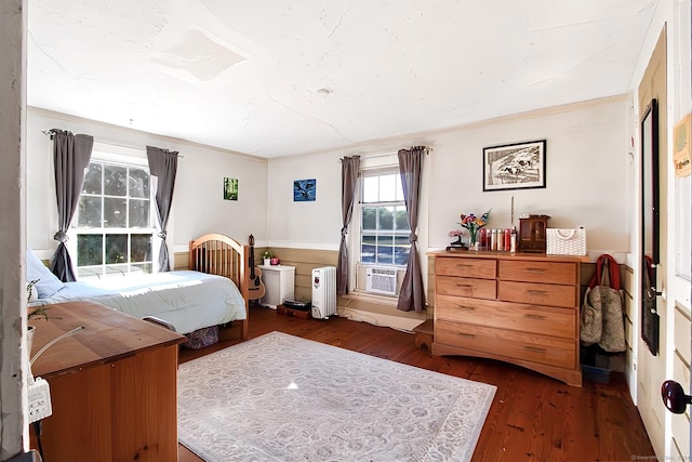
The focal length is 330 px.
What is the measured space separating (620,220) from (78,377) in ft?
11.8

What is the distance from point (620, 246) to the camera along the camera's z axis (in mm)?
2766

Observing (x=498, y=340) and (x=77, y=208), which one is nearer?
(x=498, y=340)

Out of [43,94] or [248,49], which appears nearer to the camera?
[248,49]

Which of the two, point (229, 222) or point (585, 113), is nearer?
point (585, 113)

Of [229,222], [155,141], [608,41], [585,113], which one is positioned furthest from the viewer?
[229,222]

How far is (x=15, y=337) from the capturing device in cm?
43

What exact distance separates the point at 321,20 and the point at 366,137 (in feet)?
7.53

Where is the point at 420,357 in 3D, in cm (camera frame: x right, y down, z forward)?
(69, 117, 309)

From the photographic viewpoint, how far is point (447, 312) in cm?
303

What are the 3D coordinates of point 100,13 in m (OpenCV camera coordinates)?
(-1.27, -1.12, 1.71)

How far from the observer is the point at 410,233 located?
3891 mm

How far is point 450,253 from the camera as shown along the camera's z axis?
299 centimetres

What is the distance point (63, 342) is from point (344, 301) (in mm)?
3449

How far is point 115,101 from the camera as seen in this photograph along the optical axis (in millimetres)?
2865

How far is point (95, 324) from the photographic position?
145 cm

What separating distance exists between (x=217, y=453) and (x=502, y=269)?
2.37 meters

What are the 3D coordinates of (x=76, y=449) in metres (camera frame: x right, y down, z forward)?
(-0.82, 0.67, 1.02)

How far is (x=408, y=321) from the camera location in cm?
390

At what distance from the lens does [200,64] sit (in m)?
2.22

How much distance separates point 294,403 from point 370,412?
0.52 metres

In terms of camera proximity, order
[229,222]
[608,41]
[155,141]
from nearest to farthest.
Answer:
[608,41] < [155,141] < [229,222]

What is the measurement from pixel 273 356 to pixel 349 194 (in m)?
2.16
